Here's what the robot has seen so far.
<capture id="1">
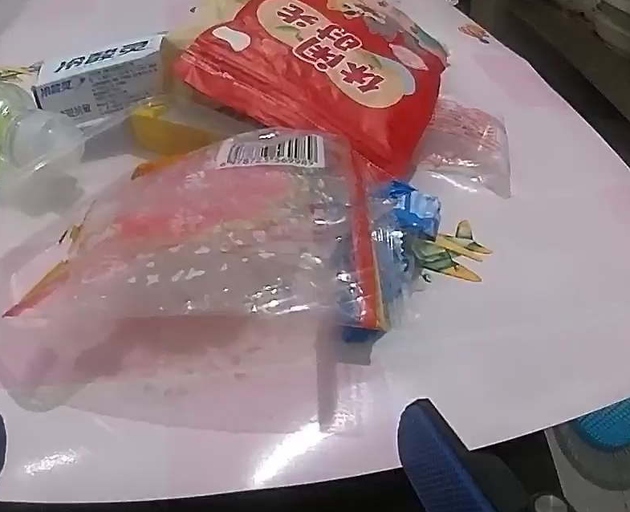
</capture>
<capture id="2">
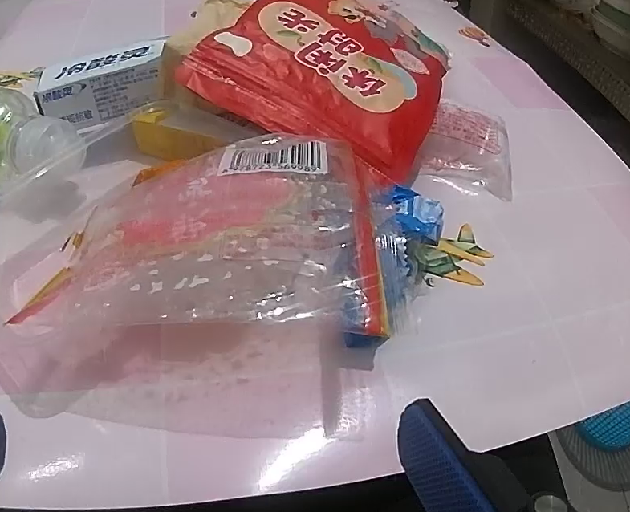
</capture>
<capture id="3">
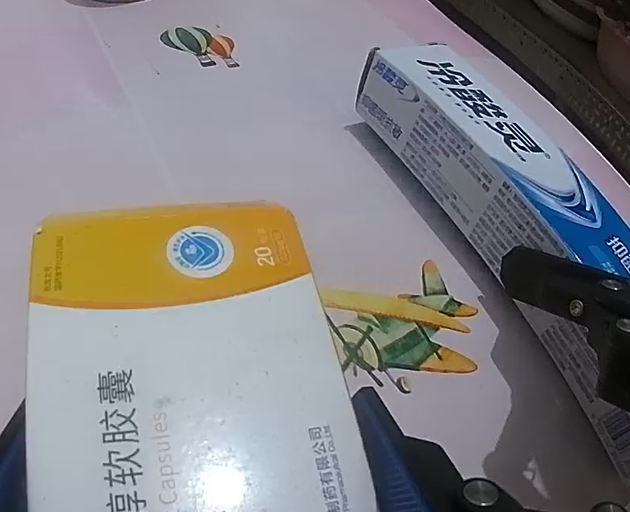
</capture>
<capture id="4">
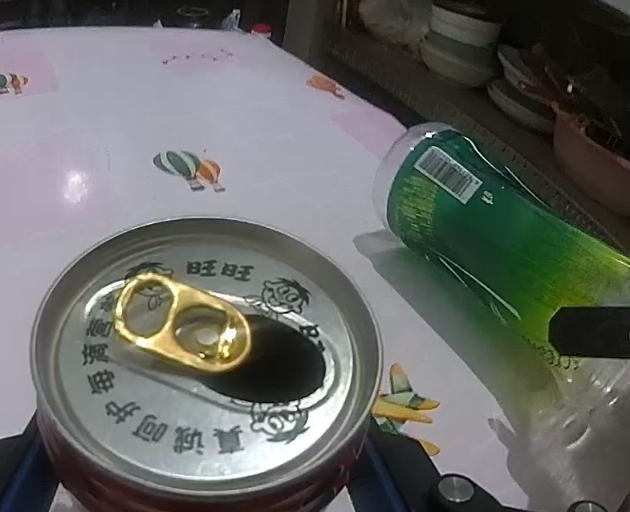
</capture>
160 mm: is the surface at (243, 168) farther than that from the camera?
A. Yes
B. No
A
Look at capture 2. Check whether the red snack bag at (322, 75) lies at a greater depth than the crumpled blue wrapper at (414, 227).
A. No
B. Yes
B
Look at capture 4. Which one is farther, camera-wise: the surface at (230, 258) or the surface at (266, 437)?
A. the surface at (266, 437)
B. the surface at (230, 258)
B
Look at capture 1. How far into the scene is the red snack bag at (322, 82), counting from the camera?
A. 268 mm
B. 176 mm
A
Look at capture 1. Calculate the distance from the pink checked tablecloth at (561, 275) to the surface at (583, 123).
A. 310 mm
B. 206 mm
B
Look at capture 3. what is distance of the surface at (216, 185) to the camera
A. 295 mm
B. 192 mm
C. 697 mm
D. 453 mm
B
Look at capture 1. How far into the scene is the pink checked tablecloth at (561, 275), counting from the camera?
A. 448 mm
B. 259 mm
B
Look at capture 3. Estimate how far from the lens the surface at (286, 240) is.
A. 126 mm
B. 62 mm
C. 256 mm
A
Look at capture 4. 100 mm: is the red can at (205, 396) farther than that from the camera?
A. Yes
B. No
B
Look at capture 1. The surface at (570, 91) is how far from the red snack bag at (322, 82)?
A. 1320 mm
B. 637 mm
A
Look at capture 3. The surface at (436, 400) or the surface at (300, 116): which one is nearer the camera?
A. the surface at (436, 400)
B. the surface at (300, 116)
A
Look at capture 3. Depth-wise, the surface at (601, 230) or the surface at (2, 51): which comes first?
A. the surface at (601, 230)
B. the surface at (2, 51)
A
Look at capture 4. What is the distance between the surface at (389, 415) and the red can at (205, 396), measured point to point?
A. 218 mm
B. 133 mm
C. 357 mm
B
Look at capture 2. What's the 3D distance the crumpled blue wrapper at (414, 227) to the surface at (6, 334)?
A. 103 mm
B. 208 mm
B
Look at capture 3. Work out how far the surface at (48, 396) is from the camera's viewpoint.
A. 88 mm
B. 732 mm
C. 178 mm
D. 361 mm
A
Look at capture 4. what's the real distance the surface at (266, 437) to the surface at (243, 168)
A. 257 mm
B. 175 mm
A
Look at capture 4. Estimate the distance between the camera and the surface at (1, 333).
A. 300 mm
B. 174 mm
B
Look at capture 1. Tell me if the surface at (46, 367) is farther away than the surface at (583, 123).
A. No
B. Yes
A
